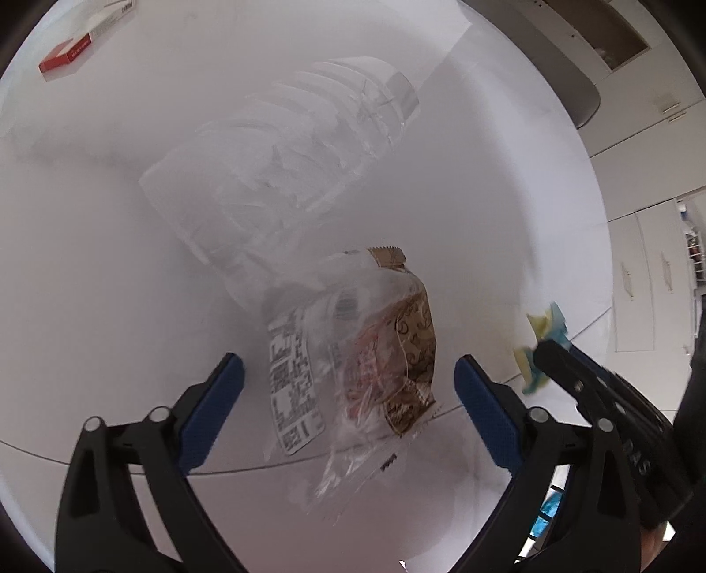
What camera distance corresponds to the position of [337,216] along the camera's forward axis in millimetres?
135

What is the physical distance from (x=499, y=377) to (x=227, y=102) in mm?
248

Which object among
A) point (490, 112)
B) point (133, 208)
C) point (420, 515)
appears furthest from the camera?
point (490, 112)

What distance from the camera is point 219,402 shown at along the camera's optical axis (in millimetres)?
87

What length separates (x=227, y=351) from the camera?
0.365 feet

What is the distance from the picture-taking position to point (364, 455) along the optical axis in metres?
0.12

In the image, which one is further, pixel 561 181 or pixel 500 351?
pixel 561 181

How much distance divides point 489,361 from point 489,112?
231 mm

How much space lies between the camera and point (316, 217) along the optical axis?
0.13 metres

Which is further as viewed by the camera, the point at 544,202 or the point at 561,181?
the point at 561,181

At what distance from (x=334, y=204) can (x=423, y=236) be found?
0.05 meters

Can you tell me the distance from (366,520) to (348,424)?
7.3 cm

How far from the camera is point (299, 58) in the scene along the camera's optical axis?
146 mm

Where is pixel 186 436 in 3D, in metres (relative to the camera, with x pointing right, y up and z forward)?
(-0.048, -0.044, 0.062)

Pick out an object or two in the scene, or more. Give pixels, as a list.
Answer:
- clear snack wrapper (375, 353)

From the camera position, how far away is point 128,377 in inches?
3.68

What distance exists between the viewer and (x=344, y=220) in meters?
0.14

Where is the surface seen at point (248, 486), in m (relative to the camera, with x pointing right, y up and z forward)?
(-0.050, -0.100, 0.102)
